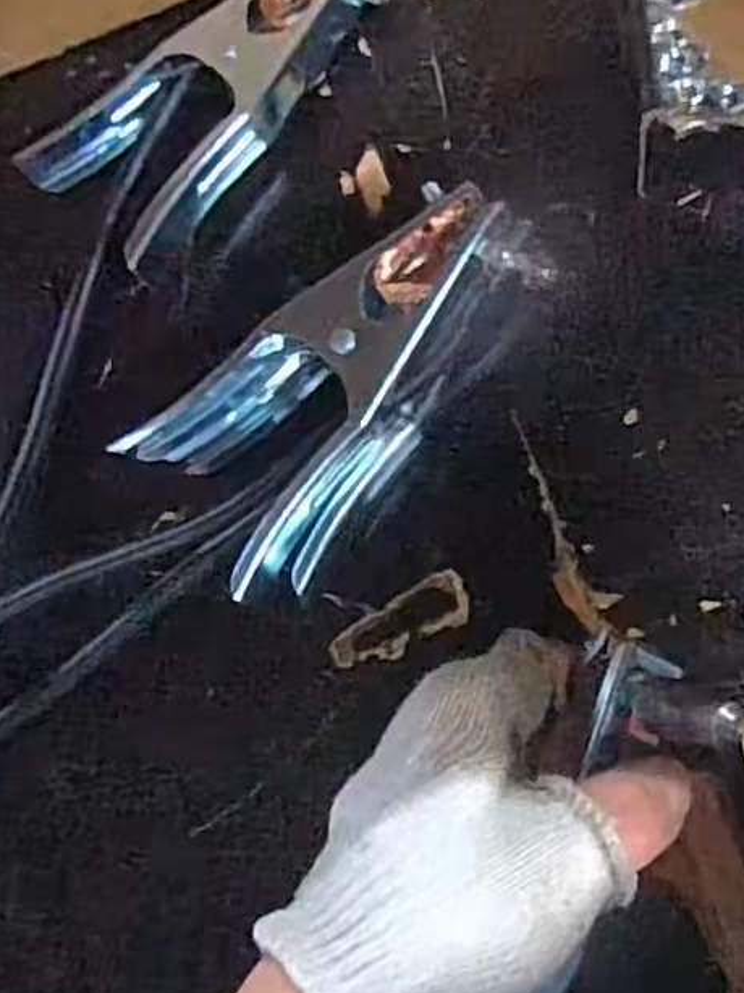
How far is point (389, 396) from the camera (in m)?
0.338
